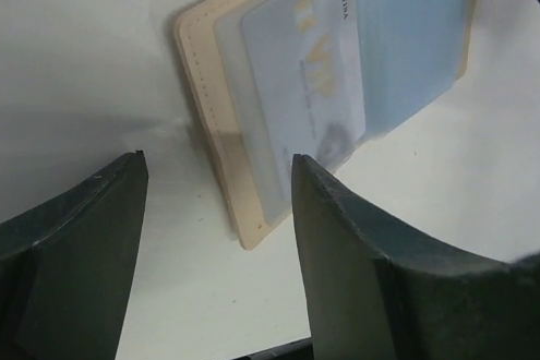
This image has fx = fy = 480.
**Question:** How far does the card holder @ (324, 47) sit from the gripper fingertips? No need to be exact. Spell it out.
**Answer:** Six centimetres.

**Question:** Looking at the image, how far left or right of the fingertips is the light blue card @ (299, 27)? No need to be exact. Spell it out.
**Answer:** Three centimetres right.

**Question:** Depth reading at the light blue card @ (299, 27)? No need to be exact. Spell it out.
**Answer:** Seventeen centimetres.

